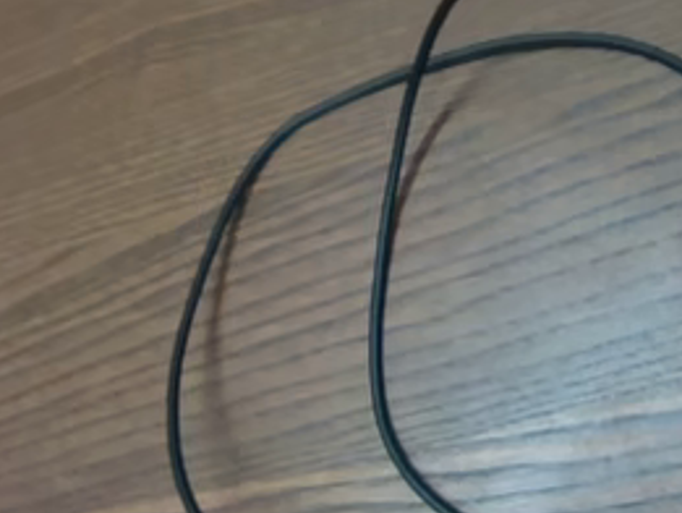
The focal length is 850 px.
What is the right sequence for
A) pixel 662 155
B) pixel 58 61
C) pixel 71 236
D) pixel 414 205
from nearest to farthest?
1. pixel 662 155
2. pixel 414 205
3. pixel 71 236
4. pixel 58 61

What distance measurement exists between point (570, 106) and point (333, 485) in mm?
172

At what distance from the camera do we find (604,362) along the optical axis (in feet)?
0.98

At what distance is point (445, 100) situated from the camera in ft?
1.14

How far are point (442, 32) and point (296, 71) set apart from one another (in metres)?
0.07

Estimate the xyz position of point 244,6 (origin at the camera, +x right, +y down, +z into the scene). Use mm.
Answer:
(-45, -119, 402)

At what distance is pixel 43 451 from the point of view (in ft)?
1.25

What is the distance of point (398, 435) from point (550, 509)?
61 millimetres

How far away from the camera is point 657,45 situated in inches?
12.52

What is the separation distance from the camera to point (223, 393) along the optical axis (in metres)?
0.35

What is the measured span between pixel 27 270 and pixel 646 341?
0.921ft

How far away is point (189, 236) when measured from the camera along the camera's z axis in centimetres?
38.0

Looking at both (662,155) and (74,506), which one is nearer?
(662,155)

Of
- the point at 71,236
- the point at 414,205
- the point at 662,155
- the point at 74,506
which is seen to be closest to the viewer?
the point at 662,155

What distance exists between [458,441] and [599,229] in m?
0.09

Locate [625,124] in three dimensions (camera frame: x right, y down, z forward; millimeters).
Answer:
(109, -50, 315)

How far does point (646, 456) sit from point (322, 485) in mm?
119

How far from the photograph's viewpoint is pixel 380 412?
323mm

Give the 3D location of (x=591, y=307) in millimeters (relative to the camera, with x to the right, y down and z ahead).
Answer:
(91, 18, 304)

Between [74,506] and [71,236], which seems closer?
[74,506]

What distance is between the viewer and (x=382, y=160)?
0.35m

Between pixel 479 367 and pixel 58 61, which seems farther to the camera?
pixel 58 61

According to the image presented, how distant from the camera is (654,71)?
0.32m
